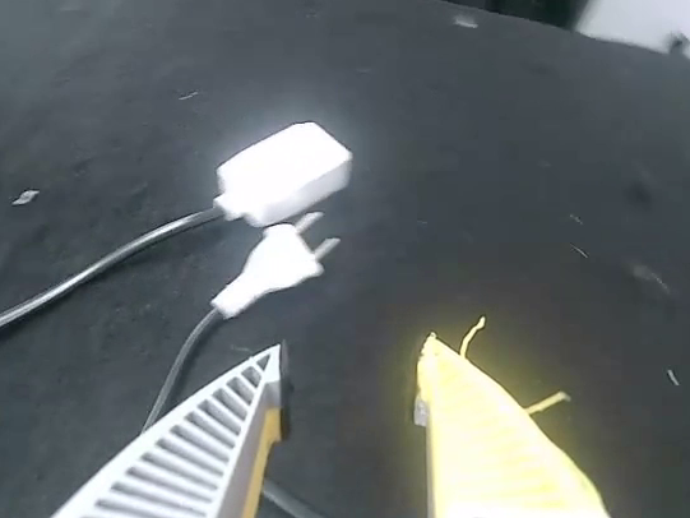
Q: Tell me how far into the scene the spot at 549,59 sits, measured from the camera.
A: roughly 342 mm
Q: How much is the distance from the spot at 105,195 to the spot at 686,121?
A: roughly 306 mm
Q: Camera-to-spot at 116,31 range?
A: roughly 293 mm
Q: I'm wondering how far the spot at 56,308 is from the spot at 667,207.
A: roughly 270 mm
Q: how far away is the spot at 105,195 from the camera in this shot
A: roughly 228 mm
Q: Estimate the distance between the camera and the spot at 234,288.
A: roughly 207 mm
